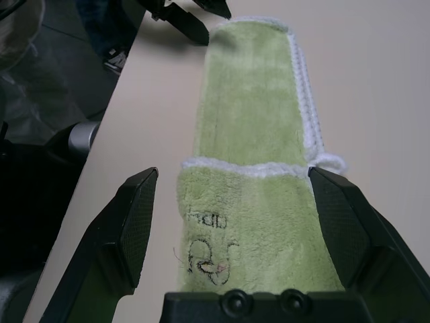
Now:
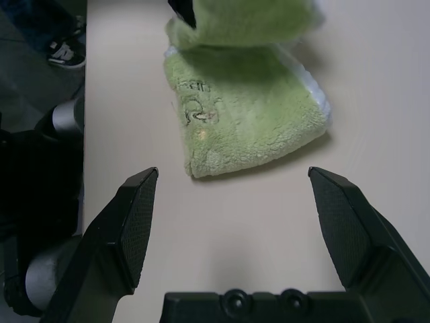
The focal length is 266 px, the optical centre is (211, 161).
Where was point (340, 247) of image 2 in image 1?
on the gripper
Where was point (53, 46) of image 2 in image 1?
[111, 53]
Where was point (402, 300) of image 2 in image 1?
on the gripper
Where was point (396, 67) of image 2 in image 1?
out of view
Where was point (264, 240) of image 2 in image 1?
out of view
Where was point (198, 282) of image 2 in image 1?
out of view
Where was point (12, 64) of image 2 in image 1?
[73, 60]
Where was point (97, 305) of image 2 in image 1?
on the gripper
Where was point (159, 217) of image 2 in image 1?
hidden
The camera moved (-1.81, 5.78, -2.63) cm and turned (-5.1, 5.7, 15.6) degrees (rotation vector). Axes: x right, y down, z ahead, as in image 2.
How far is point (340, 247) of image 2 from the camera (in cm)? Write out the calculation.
Same point in image 1: it moves with the camera, so can't triangulate
Depth ≈ 9.3 cm
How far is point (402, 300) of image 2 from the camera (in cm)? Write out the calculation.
Same point in image 1: it moves with the camera, so can't triangulate
Depth ≈ 6.9 cm
